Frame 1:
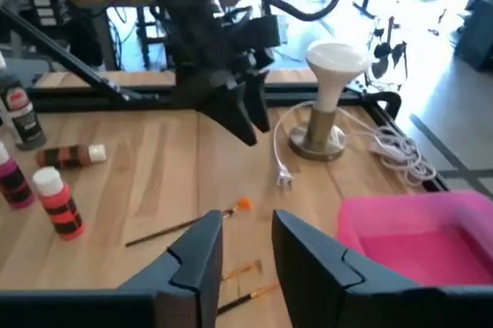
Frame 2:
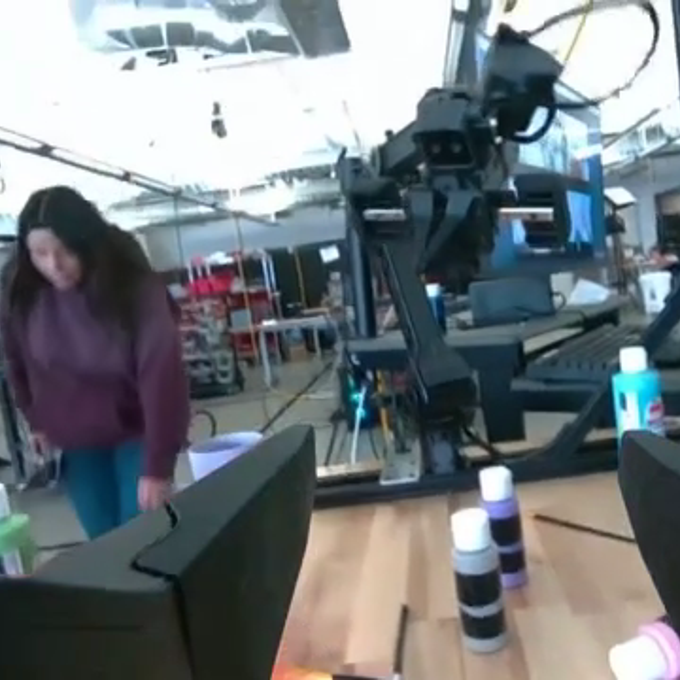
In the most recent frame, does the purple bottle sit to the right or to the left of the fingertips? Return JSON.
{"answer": "right"}
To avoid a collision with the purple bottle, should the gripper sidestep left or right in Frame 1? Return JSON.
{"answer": "right"}
